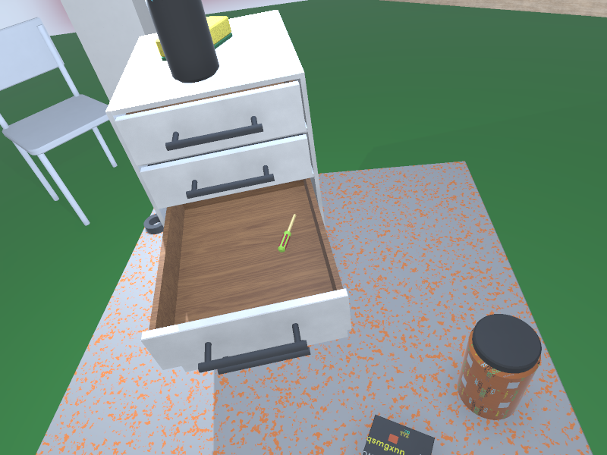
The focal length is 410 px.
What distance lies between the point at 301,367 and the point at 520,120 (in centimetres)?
216.8

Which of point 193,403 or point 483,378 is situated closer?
point 483,378

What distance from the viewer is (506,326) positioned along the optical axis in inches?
20.54

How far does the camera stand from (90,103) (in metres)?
2.096

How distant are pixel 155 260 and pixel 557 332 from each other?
1268 mm

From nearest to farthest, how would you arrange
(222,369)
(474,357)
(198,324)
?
(198,324)
(474,357)
(222,369)

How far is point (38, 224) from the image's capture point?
7.129ft

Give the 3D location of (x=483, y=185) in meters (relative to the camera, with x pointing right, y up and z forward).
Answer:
(0.849, 0.198, 1.916)

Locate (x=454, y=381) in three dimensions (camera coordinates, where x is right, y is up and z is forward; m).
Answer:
(0.234, -0.237, 0.628)

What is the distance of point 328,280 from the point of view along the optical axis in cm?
58.5

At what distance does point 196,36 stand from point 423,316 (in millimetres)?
569

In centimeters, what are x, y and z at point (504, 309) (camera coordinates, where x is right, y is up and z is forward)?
(35.0, -14.2, 70.8)

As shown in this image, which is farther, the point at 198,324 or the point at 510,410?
the point at 510,410

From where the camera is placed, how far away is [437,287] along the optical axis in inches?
29.89

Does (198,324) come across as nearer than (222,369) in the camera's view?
Yes

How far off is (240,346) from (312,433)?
20.2cm

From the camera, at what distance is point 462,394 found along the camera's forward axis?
23.27 inches

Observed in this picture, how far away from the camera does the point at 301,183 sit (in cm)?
75.6

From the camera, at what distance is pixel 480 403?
1.829 feet

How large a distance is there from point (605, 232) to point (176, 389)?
67.22 inches

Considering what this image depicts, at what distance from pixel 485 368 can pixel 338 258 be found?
15.33 inches

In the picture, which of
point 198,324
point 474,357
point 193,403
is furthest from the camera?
point 193,403

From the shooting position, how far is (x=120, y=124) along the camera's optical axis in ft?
1.753
